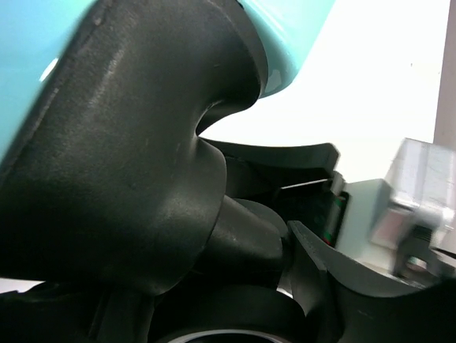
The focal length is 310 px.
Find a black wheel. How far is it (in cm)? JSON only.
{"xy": [233, 332], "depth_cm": 8.8}
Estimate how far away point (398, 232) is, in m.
0.138
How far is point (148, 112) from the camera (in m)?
0.063
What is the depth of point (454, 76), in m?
0.581
